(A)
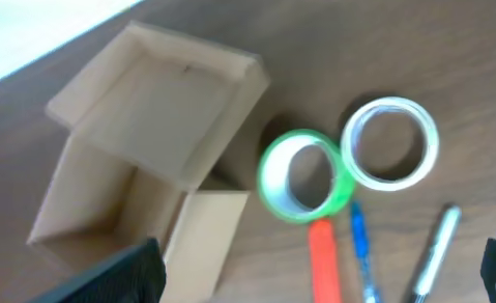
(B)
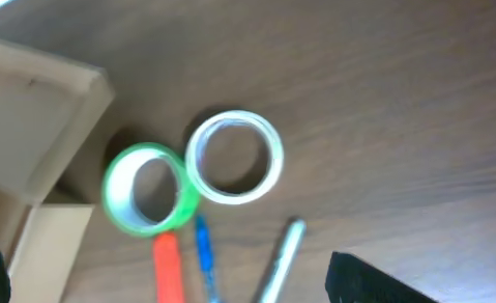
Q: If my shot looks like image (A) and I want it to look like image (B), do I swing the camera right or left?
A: right
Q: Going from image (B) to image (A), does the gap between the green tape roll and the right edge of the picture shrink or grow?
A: shrink
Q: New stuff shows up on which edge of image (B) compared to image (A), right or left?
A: right
